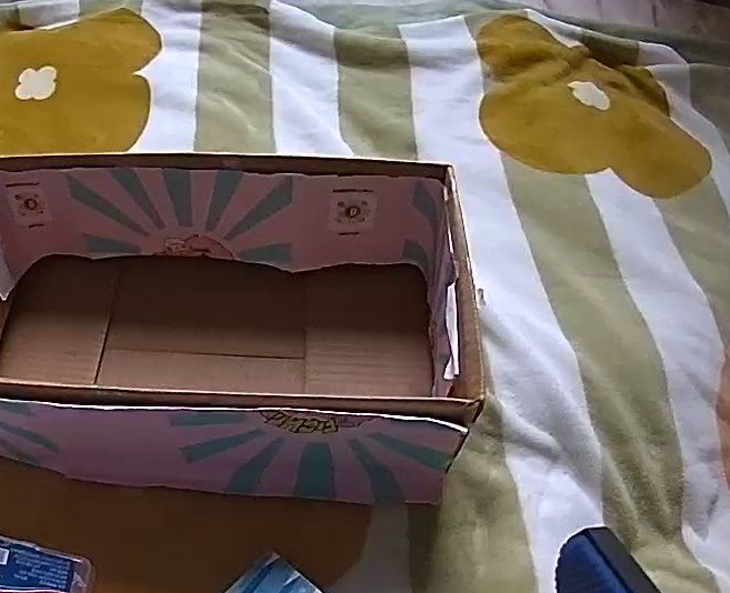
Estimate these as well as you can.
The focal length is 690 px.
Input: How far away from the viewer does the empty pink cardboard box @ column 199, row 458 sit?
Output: 36.5 cm
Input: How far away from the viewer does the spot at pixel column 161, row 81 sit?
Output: 61.6 cm
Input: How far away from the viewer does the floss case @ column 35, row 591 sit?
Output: 31.8 cm
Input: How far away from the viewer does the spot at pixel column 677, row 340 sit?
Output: 48.2 cm
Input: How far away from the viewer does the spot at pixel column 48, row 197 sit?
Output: 43.7 cm
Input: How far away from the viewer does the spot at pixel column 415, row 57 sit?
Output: 68.6 cm
